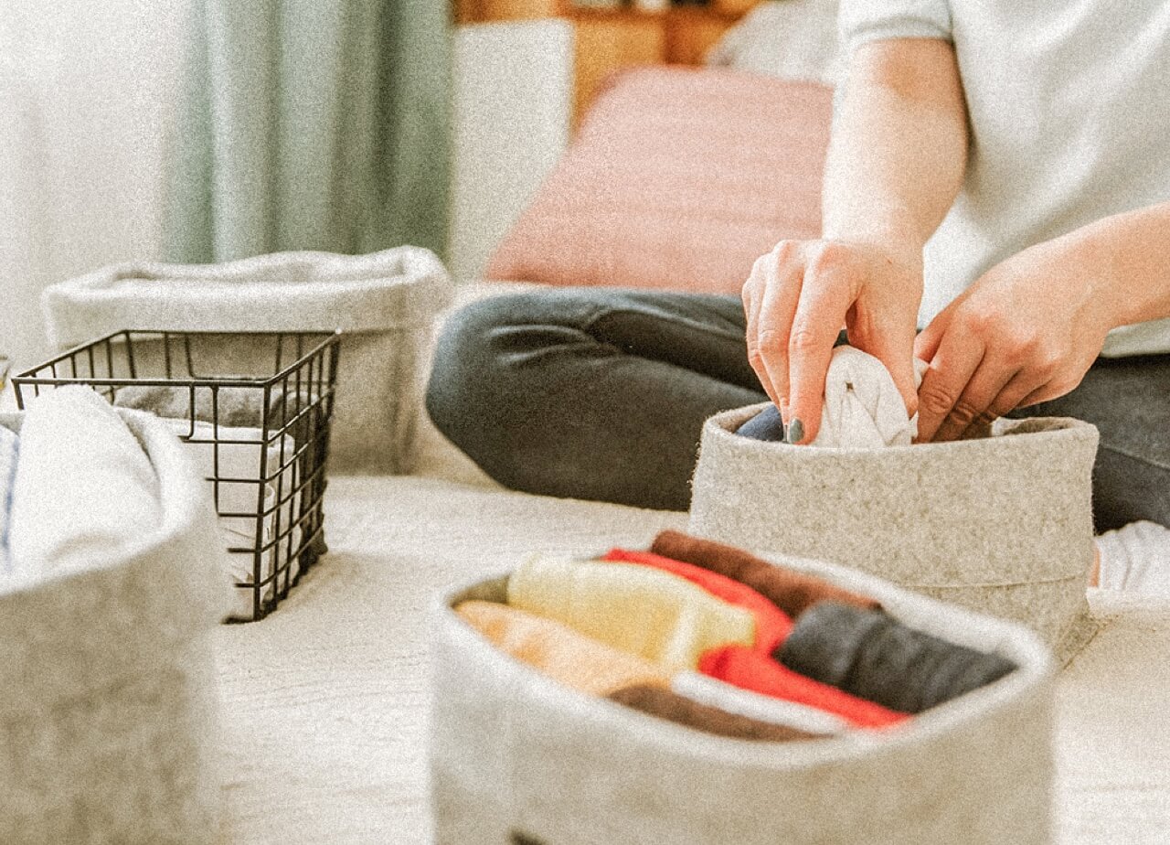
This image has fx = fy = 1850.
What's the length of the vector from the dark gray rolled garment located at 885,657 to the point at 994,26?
79.5 cm
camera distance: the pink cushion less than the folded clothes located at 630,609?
no
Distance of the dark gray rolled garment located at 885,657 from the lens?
78.1 cm
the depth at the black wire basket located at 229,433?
122.1 cm
